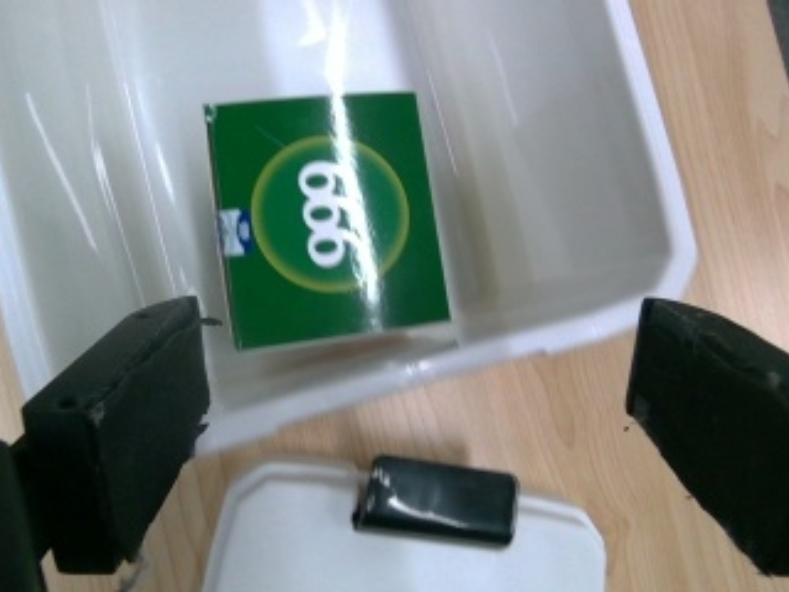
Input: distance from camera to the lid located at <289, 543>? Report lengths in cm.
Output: 22.3 centimeters
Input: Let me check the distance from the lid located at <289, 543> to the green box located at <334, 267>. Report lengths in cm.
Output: 12.1 centimeters
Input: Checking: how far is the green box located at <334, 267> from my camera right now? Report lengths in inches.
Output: 7.3 inches
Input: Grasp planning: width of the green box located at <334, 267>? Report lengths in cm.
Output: 7.3 centimeters
